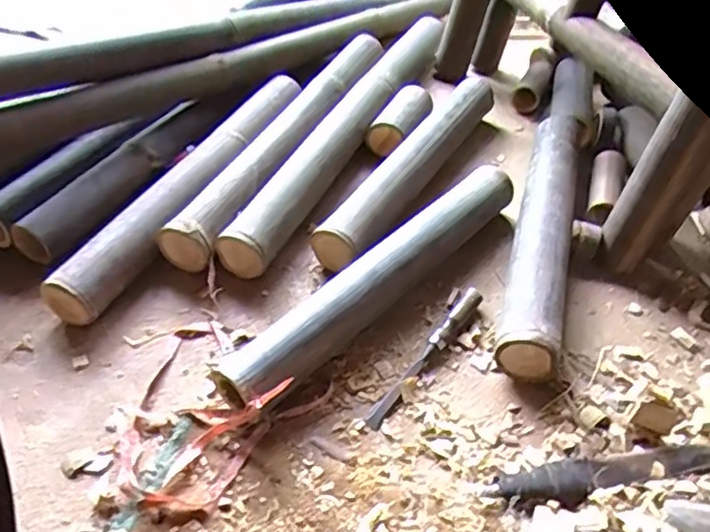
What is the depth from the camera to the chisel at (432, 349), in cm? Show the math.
Opposite edges: (478, 292), (369, 428)
True size across the line of sight ~ 21.7 cm
Size in pixels = sqrt((478 - 369)**2 + (428 - 292)**2) = 174 px
Focal length ~ 630 px
Distance from the camera = focal length * true size / size in pixels = 630 * 21.7 / 174 = 78.6 cm
